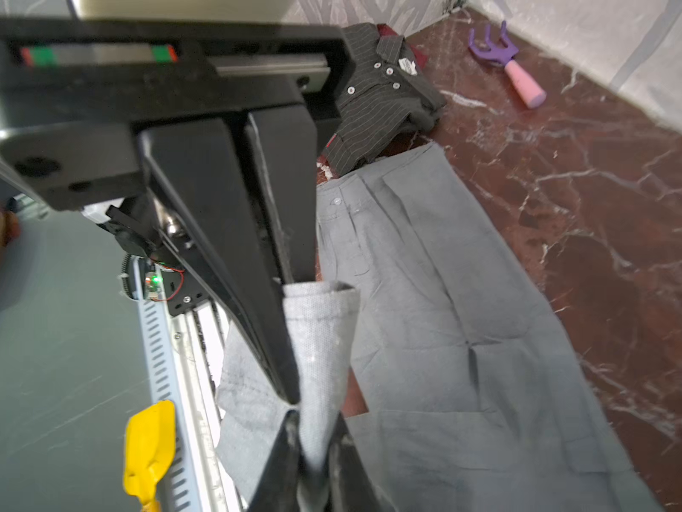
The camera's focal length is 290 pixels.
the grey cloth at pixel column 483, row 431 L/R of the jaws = right
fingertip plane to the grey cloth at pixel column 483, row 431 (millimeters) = 130
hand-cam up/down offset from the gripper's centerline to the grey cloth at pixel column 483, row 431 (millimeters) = down 200
